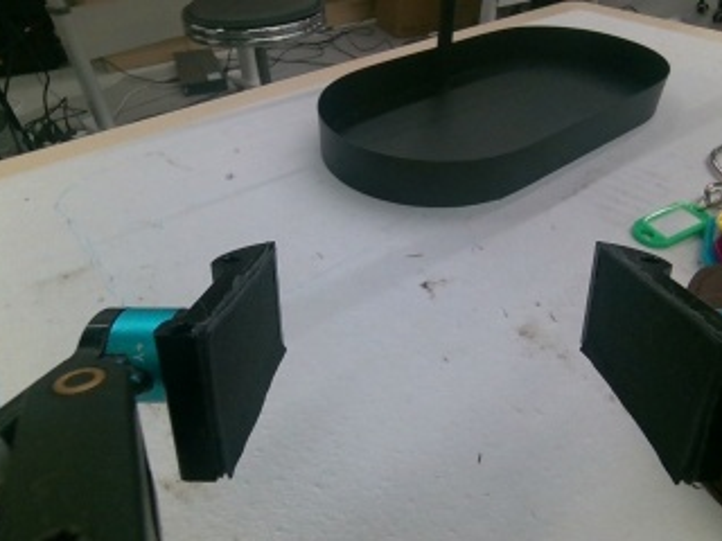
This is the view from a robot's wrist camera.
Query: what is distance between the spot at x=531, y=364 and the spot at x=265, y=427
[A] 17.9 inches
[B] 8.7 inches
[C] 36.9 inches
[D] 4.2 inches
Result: D
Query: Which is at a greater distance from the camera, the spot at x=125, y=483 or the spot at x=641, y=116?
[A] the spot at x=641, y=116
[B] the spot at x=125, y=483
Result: A
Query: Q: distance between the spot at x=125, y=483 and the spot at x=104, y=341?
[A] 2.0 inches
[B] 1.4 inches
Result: B
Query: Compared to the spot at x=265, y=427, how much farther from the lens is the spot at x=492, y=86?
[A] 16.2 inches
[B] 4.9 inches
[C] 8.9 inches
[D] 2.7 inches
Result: C
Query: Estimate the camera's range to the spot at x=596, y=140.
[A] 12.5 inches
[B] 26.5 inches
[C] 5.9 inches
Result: A
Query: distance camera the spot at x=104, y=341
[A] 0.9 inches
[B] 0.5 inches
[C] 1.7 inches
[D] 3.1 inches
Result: D
